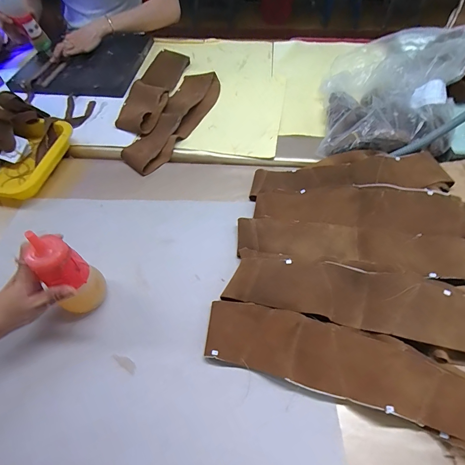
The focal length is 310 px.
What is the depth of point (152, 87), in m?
0.729
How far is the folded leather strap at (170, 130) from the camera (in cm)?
71.2
